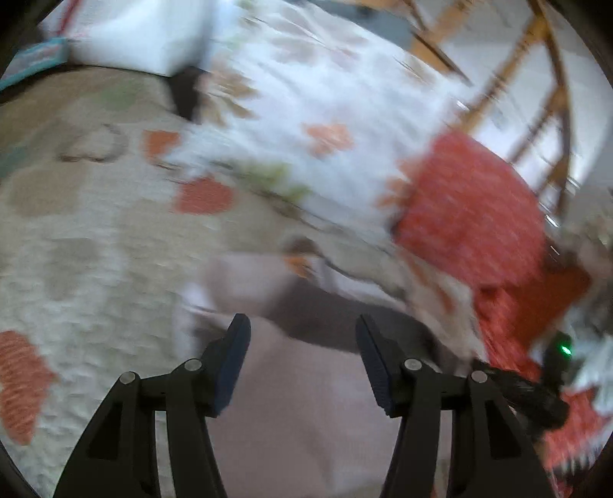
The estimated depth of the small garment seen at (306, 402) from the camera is 7.8 inches.
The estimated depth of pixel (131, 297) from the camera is 6.4 inches.
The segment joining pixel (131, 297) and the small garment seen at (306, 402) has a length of 7.4 inches.
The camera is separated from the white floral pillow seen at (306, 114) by 12.0 inches.
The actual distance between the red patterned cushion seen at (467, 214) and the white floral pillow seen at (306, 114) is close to 17.9 inches.
